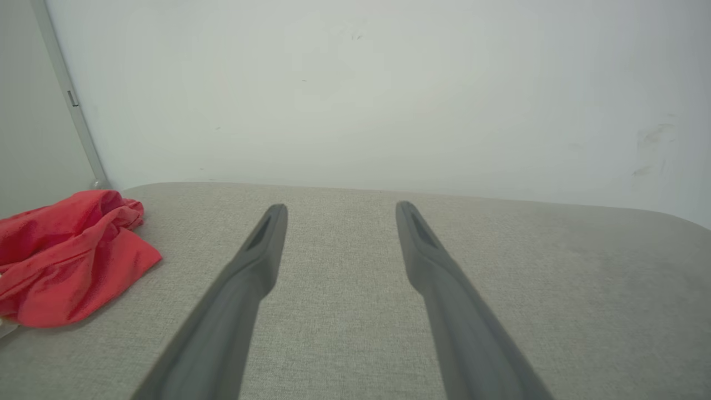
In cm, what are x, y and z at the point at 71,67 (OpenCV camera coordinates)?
(-64.2, -28.7, 59.1)

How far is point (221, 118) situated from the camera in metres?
0.638

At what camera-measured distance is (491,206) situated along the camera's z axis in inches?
17.93

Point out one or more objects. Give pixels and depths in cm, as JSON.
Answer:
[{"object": "garment", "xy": [66, 255], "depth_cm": 21.1}, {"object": "grey vertical strip", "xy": [66, 94], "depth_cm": 59.3}]

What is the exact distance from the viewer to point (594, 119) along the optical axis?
0.605 m

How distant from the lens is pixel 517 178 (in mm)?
680

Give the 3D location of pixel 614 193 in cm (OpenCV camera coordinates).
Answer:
(69.9, 0.3, 68.8)

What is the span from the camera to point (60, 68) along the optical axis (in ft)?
1.874

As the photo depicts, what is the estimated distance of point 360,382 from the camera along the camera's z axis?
7.86 inches

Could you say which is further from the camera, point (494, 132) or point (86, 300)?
point (494, 132)

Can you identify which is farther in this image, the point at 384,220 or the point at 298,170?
the point at 298,170

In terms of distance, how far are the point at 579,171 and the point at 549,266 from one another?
1.667ft

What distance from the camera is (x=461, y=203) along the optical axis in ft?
1.530

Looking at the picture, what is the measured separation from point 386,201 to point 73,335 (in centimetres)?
38.8

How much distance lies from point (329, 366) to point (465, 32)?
617 millimetres

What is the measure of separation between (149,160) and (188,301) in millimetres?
612

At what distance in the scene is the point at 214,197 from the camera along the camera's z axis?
43.6 centimetres

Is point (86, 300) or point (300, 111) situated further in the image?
point (300, 111)
